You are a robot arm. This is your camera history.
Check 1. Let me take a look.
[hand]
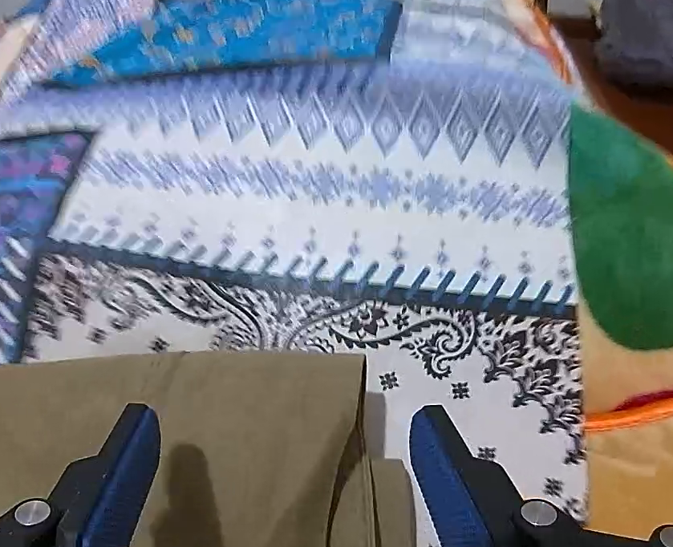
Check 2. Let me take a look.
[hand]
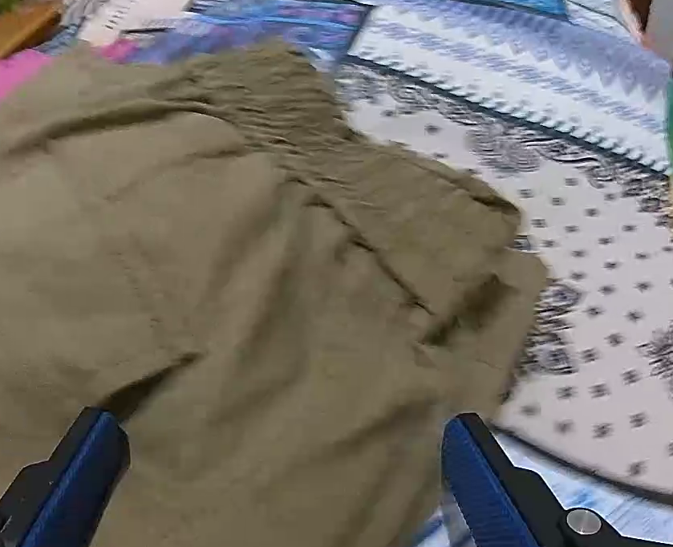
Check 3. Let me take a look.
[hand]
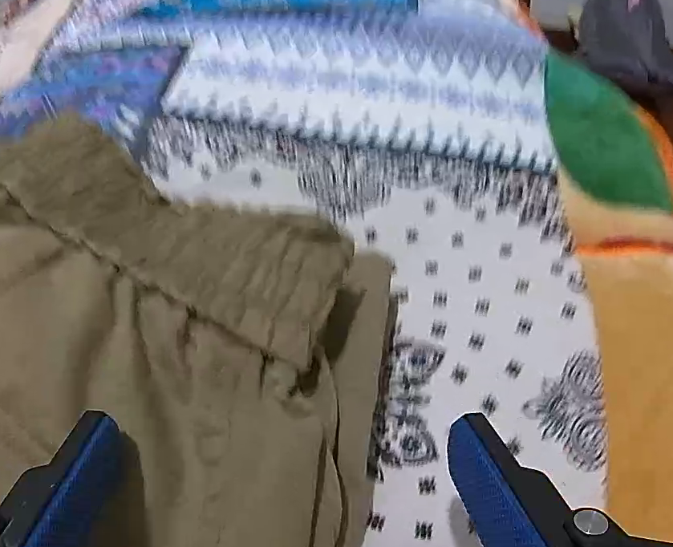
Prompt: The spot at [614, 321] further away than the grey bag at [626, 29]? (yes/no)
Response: No

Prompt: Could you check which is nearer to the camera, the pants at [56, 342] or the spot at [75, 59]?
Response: The pants at [56, 342]

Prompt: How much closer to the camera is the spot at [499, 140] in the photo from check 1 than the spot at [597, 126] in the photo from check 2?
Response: 2.9 inches

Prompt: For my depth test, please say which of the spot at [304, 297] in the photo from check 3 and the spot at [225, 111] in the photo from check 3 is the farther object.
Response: The spot at [225, 111] in the photo from check 3

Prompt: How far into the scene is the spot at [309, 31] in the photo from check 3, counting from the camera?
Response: 11.6 inches

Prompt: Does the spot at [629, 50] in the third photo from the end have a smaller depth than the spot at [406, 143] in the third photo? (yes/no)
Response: No

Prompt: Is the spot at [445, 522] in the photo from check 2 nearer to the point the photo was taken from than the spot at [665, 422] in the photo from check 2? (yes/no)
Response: Yes

